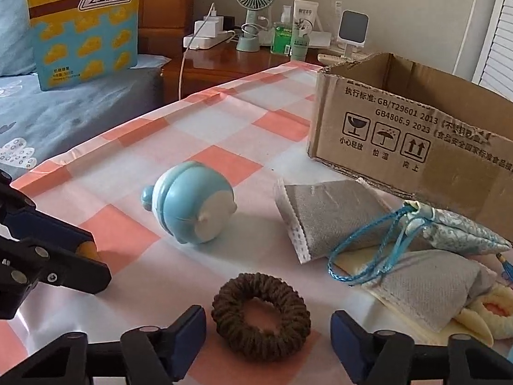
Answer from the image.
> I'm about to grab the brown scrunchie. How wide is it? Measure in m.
around 0.040 m
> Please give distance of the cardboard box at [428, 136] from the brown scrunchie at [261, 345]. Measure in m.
around 0.189 m
